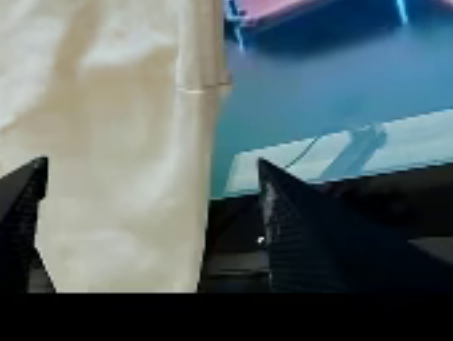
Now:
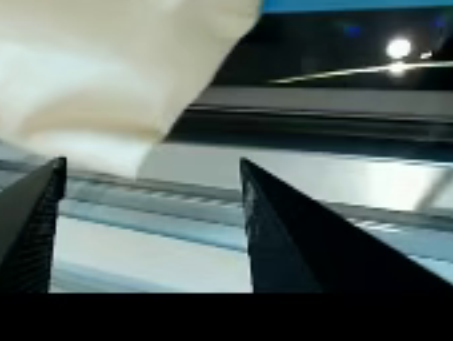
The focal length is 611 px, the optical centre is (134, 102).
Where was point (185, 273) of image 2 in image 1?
out of view
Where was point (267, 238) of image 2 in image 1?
on the gripper
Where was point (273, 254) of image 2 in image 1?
on the gripper
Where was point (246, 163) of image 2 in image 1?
on the gripper
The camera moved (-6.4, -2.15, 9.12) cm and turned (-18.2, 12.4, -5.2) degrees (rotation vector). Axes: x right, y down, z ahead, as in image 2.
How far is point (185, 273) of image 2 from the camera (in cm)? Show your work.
Match in image 1: out of view, so can't triangulate
Depth by eye: about 31.5 cm
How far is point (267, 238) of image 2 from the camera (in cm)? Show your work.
Match in image 1: it moves with the camera, so can't triangulate
Depth by eye: about 13.5 cm
